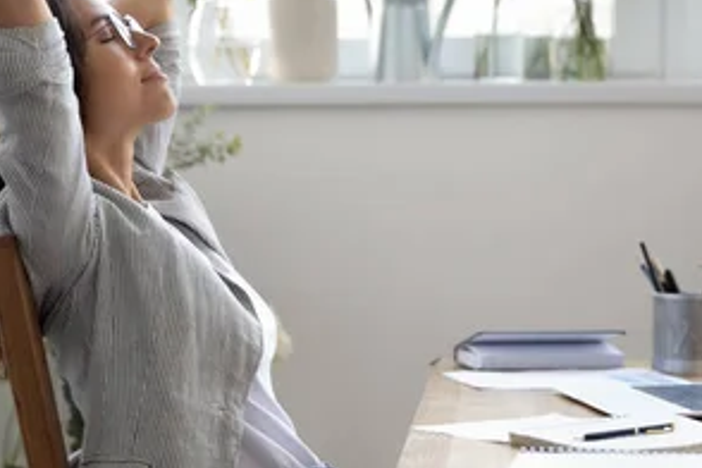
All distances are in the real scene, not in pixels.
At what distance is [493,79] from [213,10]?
20.4 inches

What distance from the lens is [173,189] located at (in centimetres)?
205

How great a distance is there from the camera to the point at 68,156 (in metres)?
1.67

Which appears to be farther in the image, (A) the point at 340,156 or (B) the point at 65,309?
(A) the point at 340,156

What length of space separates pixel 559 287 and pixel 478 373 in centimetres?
81

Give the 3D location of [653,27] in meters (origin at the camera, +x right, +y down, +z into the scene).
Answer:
(0.54, -0.37, 3.27)

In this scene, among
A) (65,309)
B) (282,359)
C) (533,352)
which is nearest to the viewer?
(65,309)

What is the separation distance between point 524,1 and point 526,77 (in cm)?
15

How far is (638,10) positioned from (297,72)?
0.63 m

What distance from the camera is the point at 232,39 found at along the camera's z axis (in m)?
3.22

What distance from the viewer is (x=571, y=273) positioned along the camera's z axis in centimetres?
312

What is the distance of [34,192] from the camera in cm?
166

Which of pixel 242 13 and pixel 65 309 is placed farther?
pixel 242 13

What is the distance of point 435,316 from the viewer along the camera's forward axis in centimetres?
314

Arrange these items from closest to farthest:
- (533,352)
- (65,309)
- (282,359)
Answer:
(65,309) → (533,352) → (282,359)

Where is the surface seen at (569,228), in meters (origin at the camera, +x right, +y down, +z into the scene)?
(0.37, -0.01, 3.12)

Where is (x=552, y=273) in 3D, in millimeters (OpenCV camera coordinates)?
(347, 68, 3121)

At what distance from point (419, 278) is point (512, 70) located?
44 cm

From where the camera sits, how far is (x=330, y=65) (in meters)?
3.21

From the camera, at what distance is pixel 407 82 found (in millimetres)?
3179

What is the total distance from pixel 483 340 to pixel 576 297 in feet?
2.38

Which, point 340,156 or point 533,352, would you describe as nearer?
point 533,352

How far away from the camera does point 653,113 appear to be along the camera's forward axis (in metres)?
3.11
